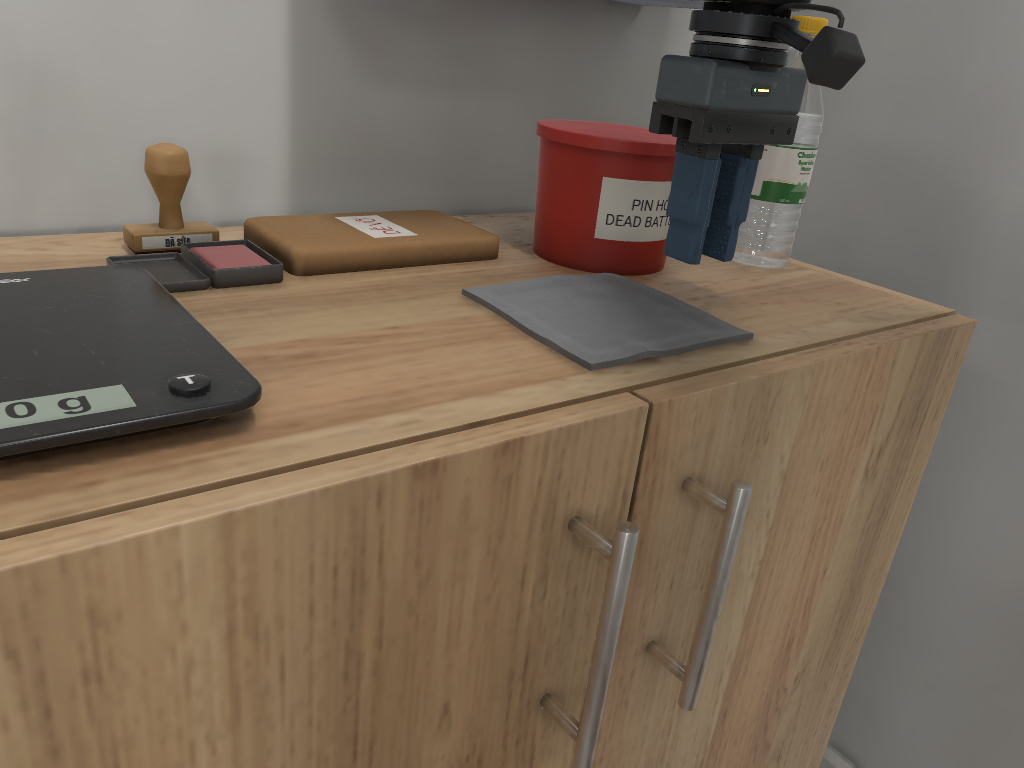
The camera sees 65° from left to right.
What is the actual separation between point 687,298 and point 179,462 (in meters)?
0.42

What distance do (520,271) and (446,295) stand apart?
0.330 ft

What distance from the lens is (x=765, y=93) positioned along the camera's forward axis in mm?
528

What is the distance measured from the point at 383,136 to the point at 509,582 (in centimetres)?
48.6

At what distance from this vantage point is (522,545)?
0.42m

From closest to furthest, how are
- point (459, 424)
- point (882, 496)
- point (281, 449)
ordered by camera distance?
1. point (281, 449)
2. point (459, 424)
3. point (882, 496)

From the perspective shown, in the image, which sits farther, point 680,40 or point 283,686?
point 680,40

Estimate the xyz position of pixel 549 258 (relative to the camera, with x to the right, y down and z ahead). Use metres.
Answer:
(0.032, -0.108, 0.695)

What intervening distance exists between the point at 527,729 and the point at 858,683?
0.78 meters

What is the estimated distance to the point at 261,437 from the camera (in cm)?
35.9

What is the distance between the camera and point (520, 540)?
421mm

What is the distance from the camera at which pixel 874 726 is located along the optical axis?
1087 millimetres

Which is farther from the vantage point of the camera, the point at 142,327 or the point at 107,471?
the point at 142,327

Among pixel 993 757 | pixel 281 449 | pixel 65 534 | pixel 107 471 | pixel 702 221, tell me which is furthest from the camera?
pixel 993 757

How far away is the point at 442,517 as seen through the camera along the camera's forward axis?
0.38 metres

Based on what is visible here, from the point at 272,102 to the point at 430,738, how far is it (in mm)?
521

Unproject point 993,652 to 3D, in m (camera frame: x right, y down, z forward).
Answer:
(0.565, 0.315, 0.945)

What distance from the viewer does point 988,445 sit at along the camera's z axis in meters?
0.91

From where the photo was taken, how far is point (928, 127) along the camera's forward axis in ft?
2.98

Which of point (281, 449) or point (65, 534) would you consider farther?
point (281, 449)

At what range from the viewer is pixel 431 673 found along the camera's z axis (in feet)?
1.37

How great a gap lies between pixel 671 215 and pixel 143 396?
0.37 meters

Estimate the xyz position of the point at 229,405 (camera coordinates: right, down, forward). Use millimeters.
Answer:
(-122, 9, 347)
